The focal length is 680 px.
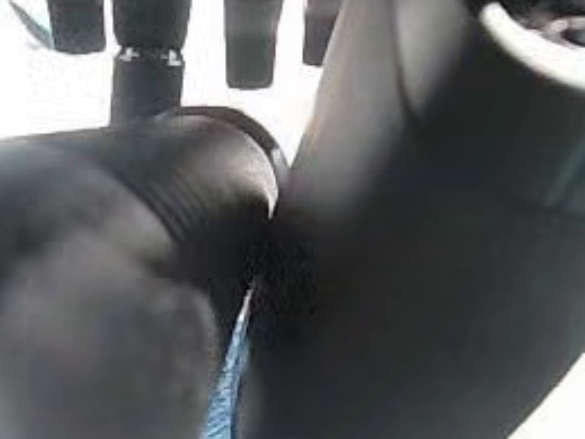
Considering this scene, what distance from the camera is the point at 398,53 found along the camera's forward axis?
0.059 m

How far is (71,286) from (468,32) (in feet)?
0.140

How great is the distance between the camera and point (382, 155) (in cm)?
6.3

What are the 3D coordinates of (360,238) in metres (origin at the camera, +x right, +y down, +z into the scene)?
(0.006, 0.002, 0.069)

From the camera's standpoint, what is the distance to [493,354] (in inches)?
2.81

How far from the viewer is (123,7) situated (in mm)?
138

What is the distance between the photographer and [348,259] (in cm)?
7.1

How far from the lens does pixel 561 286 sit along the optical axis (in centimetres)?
6.5

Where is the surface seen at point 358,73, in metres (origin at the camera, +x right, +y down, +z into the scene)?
(0.006, -0.014, 0.064)

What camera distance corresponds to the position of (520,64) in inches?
2.06

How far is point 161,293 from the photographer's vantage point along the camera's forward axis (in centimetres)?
7.8

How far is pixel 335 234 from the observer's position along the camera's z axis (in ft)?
0.232

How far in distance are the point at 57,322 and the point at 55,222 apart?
0.012 m

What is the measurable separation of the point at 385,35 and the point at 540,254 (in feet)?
0.077

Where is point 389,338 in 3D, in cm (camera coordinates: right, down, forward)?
(1.0, 1.2, 7.3)
